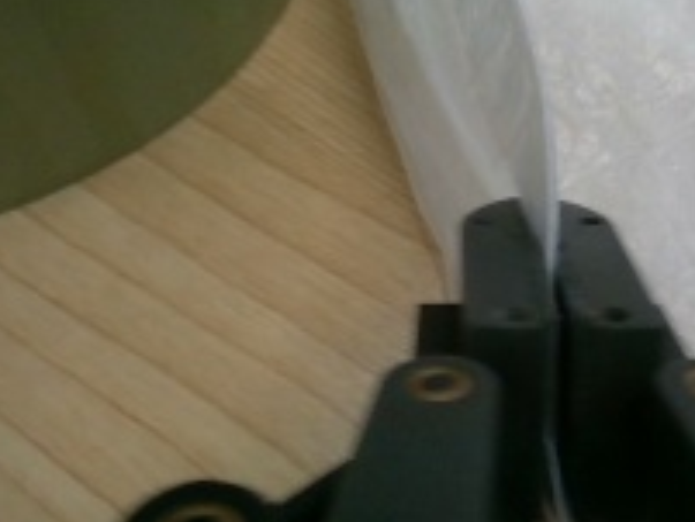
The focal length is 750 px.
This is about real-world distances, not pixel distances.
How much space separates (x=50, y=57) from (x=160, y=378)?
0.162 ft

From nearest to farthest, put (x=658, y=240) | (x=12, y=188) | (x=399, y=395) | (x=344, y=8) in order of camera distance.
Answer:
(x=399, y=395)
(x=658, y=240)
(x=12, y=188)
(x=344, y=8)

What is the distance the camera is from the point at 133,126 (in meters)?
0.13

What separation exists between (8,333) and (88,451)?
0.077 ft

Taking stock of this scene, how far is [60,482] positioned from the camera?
0.11 metres

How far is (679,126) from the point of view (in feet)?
0.40

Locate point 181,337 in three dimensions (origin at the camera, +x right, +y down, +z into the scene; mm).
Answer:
(-25, 12, 122)

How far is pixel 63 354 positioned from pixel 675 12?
12.6cm

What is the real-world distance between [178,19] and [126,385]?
2.30 inches

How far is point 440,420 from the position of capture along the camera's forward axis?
0.07 metres

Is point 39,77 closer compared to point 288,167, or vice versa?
point 39,77

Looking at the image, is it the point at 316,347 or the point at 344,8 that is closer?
the point at 316,347

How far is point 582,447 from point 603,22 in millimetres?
93

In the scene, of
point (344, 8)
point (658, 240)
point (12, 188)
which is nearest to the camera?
point (658, 240)

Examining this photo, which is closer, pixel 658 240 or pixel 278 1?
pixel 658 240

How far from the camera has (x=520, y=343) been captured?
0.07 meters

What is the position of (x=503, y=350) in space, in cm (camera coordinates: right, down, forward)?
(1.6, 0.9, 7.6)

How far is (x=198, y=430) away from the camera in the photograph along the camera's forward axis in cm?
11.5

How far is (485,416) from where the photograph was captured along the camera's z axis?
66mm

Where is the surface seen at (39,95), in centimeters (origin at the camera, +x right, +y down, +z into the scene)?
(-4.5, -2.5, 11.7)

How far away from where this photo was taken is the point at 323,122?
14.0 cm

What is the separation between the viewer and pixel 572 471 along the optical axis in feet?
0.26
